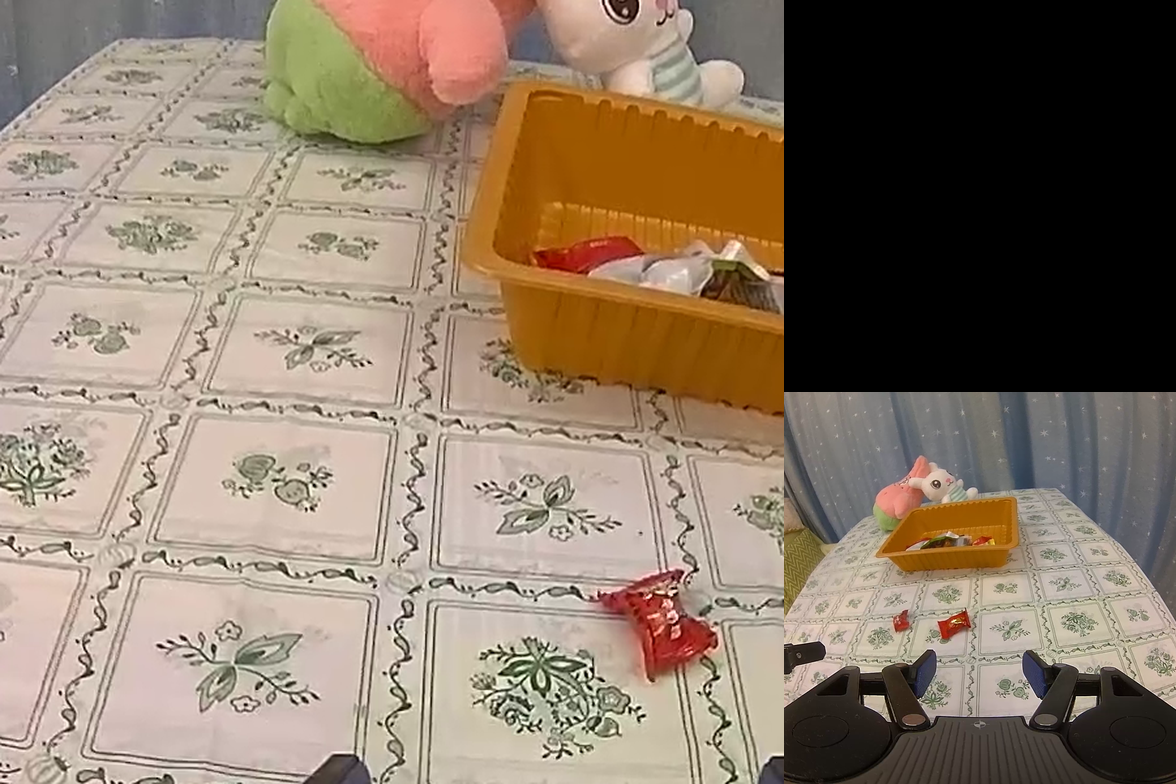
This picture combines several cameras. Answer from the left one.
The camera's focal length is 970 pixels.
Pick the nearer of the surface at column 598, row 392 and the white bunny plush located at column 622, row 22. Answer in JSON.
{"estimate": "surface at column 598, row 392"}
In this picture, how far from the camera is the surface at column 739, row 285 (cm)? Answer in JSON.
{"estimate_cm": 43.6}
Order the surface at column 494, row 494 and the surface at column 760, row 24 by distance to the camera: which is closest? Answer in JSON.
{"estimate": "surface at column 494, row 494"}
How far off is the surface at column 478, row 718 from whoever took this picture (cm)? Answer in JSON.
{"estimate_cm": 27.7}
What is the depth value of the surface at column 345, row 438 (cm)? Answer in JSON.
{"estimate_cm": 37.9}
